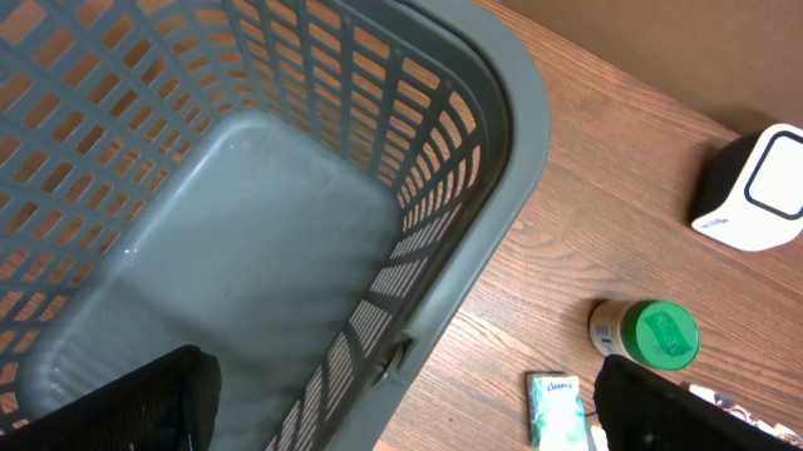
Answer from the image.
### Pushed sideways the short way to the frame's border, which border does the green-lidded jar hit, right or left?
right

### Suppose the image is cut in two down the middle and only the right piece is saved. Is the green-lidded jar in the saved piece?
yes

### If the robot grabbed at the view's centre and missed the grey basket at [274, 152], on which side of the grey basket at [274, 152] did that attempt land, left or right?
right

